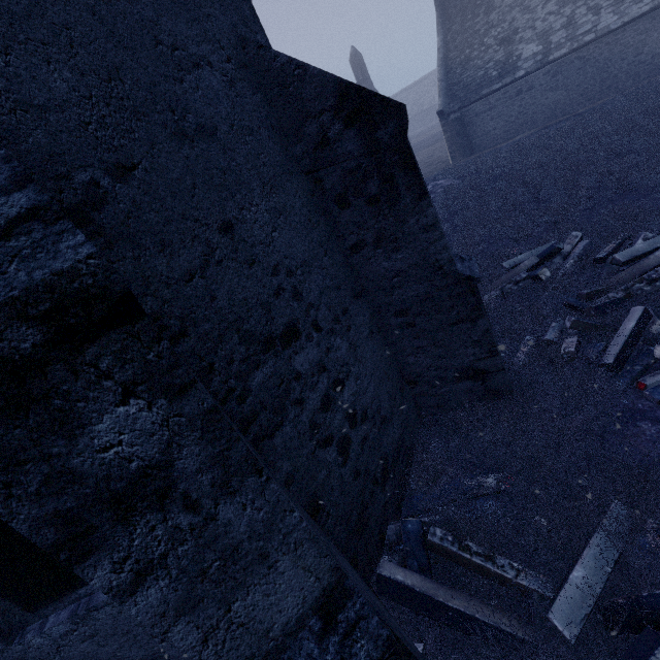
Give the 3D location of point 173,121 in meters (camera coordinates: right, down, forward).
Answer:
(-1.07, -1.43, 2.26)

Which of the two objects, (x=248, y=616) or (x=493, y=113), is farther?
(x=493, y=113)

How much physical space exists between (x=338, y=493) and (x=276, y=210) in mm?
2692

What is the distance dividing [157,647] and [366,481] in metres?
2.24

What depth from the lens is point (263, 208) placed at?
283cm

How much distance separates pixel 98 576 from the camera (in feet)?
3.52

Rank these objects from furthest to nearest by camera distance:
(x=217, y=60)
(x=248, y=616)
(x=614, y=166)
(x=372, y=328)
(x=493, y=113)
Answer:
1. (x=493, y=113)
2. (x=614, y=166)
3. (x=372, y=328)
4. (x=217, y=60)
5. (x=248, y=616)

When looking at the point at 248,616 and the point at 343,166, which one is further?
the point at 343,166

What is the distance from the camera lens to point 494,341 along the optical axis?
408cm

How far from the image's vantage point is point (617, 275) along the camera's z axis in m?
5.26

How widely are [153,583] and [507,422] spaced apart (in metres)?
4.23

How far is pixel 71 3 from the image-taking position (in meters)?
1.85

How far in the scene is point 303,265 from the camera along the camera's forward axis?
316 cm

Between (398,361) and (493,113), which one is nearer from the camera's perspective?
(398,361)

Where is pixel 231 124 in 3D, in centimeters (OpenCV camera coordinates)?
(-79, -166, 266)

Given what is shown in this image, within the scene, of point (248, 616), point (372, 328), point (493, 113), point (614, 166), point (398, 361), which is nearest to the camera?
point (248, 616)

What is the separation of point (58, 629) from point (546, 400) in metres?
5.18

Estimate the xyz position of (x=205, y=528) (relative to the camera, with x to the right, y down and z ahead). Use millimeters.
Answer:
(-460, 736, 1223)

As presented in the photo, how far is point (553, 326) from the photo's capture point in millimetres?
5125

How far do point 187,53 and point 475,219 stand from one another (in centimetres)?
964

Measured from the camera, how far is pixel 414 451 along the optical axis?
450 centimetres

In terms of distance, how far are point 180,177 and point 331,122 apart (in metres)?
1.58

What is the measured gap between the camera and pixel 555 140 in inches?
558
